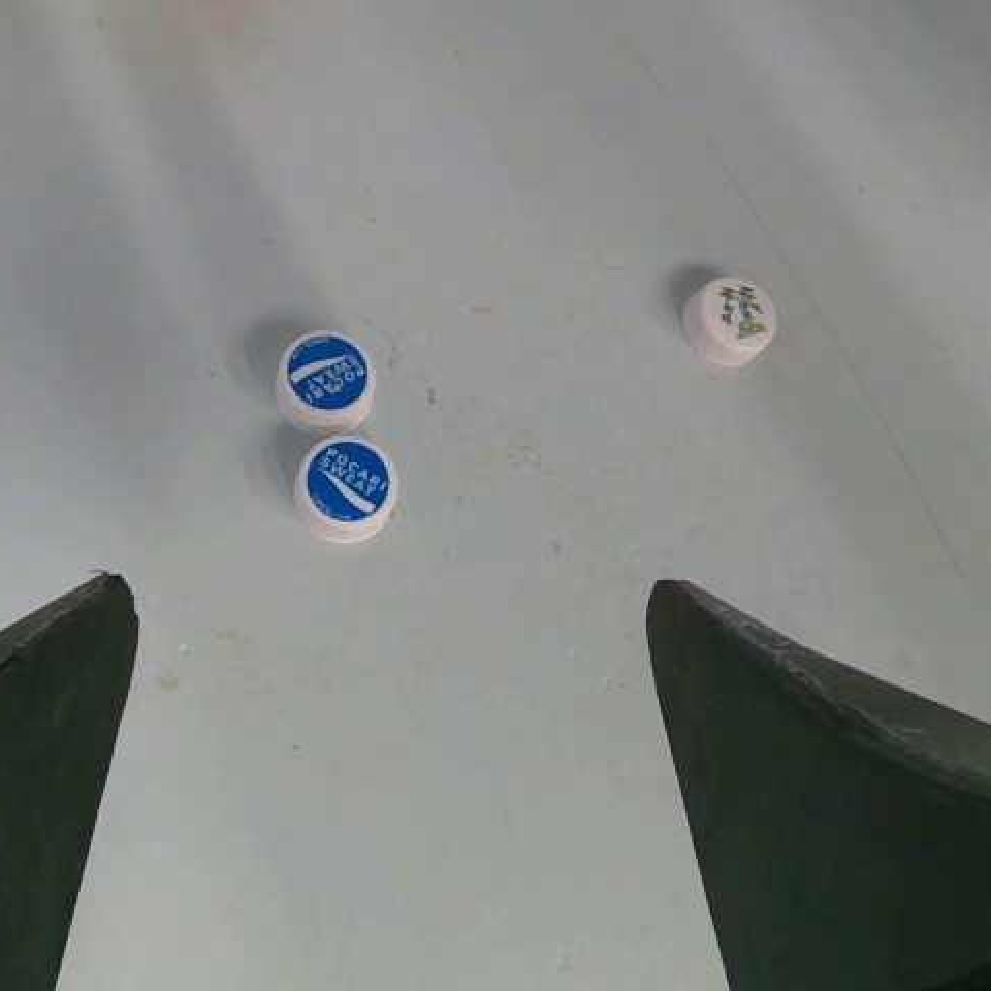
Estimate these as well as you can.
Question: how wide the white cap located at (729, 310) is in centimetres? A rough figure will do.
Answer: About 3 centimetres

